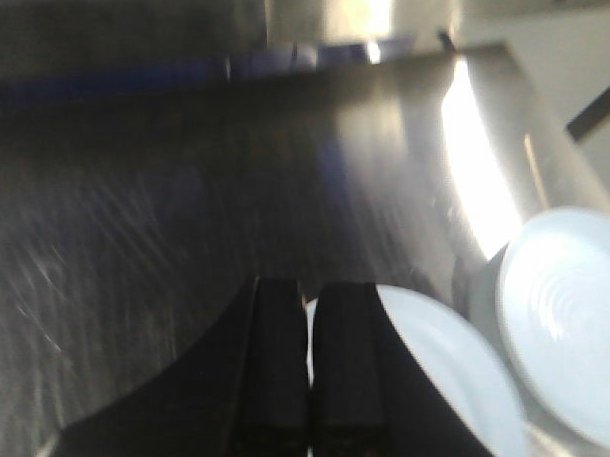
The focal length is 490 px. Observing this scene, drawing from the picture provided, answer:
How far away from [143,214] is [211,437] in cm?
29.9

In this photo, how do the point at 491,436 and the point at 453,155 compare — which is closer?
the point at 491,436

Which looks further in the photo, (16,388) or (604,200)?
(604,200)

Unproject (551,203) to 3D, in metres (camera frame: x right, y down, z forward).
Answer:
(0.215, -0.022, 0.442)

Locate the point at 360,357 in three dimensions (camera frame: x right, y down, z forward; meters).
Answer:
(0.010, 0.023, 0.088)

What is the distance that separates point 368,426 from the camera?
0.073 meters

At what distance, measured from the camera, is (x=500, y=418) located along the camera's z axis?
33.6cm

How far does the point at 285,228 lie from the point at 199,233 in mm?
61

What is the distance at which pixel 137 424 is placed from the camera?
0.063 m

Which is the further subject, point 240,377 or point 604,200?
point 604,200

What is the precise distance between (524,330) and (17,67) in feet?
1.255

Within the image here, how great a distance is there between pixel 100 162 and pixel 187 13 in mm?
120

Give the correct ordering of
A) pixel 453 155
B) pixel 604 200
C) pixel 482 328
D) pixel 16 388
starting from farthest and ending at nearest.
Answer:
pixel 604 200 → pixel 453 155 → pixel 482 328 → pixel 16 388

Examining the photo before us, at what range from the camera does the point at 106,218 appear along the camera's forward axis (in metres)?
0.334

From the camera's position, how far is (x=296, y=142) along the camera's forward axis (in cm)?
39.1

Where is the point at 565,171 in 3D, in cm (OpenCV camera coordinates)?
(23.9, -5.3, 46.4)

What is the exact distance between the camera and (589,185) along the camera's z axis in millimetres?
465

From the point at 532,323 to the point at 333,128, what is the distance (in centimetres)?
21.1

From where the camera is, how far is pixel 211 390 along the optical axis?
0.244ft

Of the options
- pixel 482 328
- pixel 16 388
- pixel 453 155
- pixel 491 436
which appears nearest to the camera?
pixel 16 388

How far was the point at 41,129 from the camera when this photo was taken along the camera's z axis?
34.9 centimetres

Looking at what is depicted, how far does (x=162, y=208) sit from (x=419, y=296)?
192 millimetres

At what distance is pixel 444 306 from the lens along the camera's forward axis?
36.0 cm
